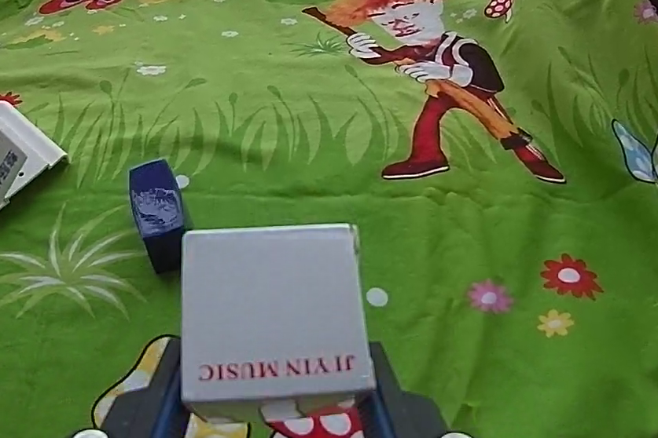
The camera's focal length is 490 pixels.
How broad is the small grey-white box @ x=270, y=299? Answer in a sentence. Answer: The physical width of the small grey-white box @ x=270, y=299 comes out to 3.9 cm.
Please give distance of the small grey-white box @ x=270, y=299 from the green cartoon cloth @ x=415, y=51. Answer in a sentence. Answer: The small grey-white box @ x=270, y=299 and the green cartoon cloth @ x=415, y=51 are 30.5 cm apart.
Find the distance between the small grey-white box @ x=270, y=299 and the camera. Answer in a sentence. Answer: Along the camera's viewing axis, the small grey-white box @ x=270, y=299 is 10.4 cm out.
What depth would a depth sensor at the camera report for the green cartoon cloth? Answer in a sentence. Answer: The distance between the lens and the green cartoon cloth is 34.5 cm.
